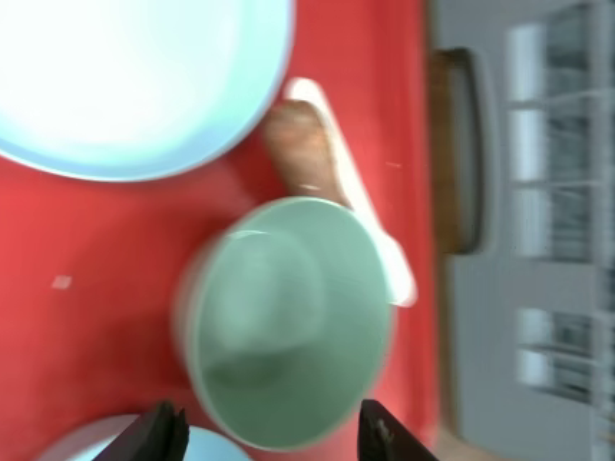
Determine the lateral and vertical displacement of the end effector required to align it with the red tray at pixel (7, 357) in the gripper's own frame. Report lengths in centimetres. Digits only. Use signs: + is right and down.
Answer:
(-10.8, 4.8)
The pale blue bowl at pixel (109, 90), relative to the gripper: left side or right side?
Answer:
left
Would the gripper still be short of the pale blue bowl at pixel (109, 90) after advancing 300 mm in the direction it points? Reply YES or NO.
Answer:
NO
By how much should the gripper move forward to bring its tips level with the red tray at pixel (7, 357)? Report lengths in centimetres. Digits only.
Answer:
8.2
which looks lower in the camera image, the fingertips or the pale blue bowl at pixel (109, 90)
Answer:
the fingertips
